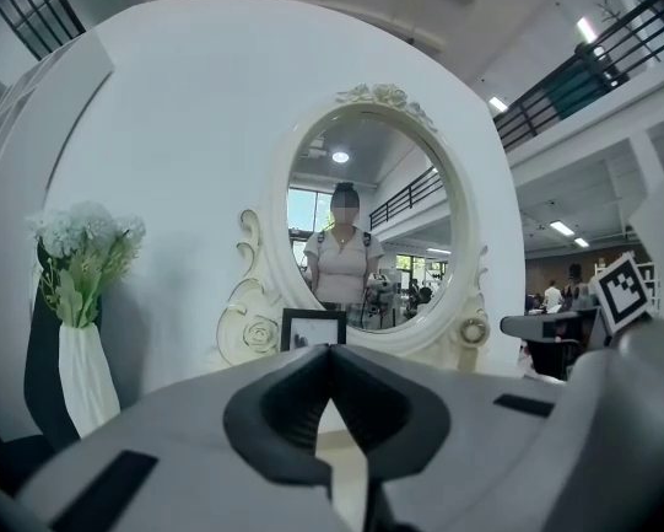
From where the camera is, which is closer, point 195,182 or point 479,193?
point 195,182

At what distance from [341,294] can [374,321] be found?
0.097 metres

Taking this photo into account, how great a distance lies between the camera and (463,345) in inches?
13.91

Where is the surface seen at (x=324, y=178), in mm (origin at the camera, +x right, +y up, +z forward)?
(-17, 202, 401)

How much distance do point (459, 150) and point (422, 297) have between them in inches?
19.64

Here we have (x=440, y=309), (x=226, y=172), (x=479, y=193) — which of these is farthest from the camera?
(x=479, y=193)

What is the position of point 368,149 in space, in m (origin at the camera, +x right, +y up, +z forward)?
(0.100, 0.310, 0.435)

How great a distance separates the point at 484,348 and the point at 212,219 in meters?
0.796

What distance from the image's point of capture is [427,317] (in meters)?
0.414

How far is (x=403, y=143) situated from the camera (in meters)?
0.455

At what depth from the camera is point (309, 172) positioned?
0.388 m

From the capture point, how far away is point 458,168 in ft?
1.459

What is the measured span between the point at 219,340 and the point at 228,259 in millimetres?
166

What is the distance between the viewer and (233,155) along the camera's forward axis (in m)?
0.367

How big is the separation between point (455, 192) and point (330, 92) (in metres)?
0.458

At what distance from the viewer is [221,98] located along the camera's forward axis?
14.18 inches

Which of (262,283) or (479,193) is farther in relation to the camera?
(479,193)

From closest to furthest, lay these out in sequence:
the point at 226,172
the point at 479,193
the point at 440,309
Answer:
the point at 226,172 → the point at 440,309 → the point at 479,193

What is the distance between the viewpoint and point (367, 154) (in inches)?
17.09

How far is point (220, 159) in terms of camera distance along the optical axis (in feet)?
1.184

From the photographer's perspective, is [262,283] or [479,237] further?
[479,237]

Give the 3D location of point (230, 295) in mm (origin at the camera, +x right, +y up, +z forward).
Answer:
(-211, -64, 355)

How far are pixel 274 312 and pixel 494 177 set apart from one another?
32.80 inches
